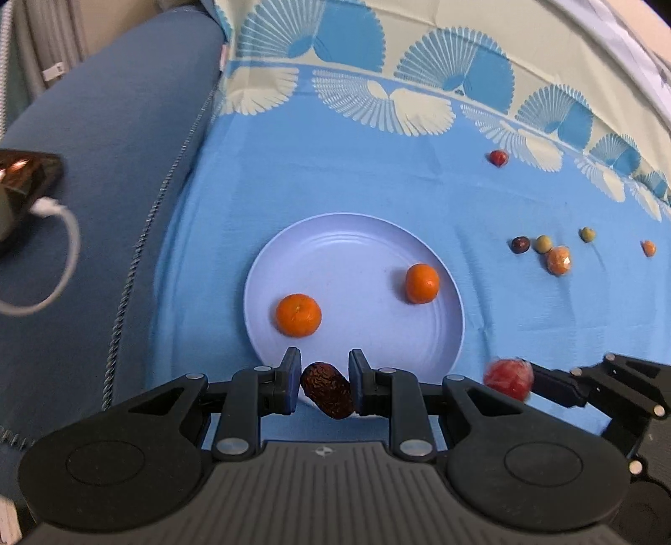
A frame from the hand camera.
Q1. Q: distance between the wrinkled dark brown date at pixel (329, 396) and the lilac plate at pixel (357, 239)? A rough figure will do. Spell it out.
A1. twenty-one centimetres

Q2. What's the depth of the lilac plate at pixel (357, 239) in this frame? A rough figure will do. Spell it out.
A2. thirty-two centimetres

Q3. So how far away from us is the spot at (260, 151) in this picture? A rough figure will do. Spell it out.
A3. thirty-eight centimetres

